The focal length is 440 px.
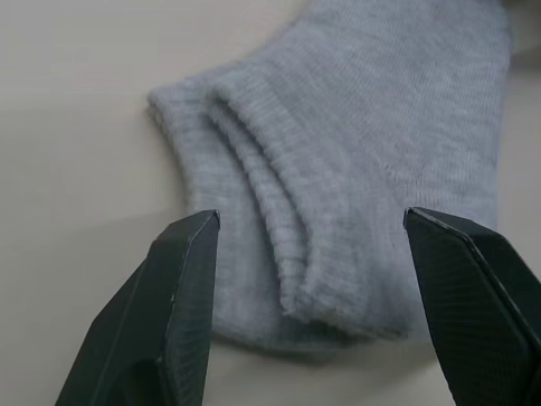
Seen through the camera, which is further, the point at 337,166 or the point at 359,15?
the point at 359,15

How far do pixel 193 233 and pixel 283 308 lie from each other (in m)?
0.028

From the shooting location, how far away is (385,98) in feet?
0.487

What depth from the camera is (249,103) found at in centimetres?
11.4

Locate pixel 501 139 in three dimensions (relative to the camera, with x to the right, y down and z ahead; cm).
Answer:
(8.7, -2.4, 16.5)

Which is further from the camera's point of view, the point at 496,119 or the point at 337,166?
the point at 496,119

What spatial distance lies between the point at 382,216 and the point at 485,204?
5.2cm

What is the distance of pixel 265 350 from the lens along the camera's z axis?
0.338ft

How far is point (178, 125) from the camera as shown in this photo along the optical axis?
0.123m

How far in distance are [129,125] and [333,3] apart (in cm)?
9.3

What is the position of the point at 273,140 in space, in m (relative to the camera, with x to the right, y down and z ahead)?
(0.001, -0.016, 0.110)

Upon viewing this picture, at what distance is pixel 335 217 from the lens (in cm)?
10.1

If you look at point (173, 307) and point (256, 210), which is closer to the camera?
point (173, 307)

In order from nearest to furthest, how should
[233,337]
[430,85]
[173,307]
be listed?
[173,307] < [233,337] < [430,85]

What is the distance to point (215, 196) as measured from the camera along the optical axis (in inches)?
4.18

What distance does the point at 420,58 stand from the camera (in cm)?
16.6

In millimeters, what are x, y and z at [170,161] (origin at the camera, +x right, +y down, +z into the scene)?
(-28, -12, 122)

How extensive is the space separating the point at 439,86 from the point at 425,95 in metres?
0.010

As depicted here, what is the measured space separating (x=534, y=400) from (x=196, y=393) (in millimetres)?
50

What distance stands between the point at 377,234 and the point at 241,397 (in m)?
0.048

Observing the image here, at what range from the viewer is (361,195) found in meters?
0.110

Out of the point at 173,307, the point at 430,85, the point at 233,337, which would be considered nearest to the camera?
the point at 173,307

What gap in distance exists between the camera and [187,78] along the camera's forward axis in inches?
5.31
